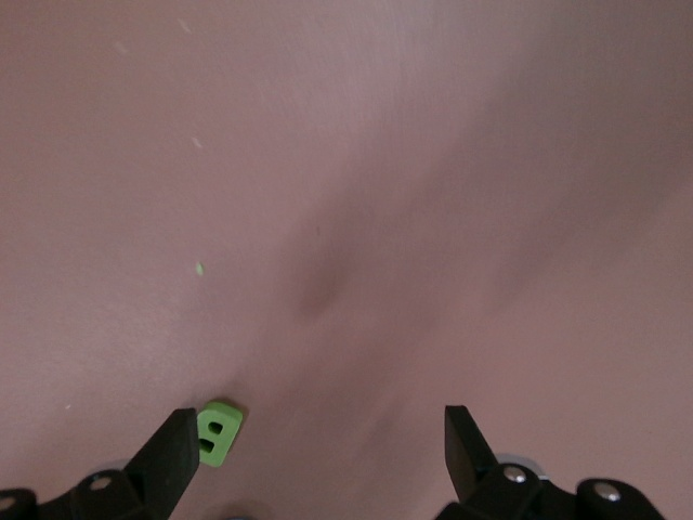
Prompt: How much distance separates the camera from the spot at pixel (521, 179)? A rough figure will do.
Response: 204 millimetres

Prompt: the camera and the spot at pixel (88, 364) less than 100 millimetres apart?
Response: no

Prompt: What depth does the camera see the spot at pixel (421, 480) at? A rough figure will do.
Response: 233 millimetres

Prompt: How much is the distance from the spot at pixel (369, 49) to the spot at pixel (521, 179)? A rough figure will do.
Response: 95 millimetres

Prompt: The spot at pixel (88, 364) is how far from the spot at pixel (321, 359)? A rough figure will do.
Response: 122 millimetres

Prompt: I want to know how far the spot at pixel (321, 359) is from the camera. A rough figure will do.
Response: 219 millimetres

Prompt: How far from the camera would you say the spot at pixel (369, 49) is? A rough figure will do.
Response: 192 millimetres

Prompt: what is distance of the spot at pixel (219, 390) to the camera
A rough figure will do.
Response: 221 millimetres

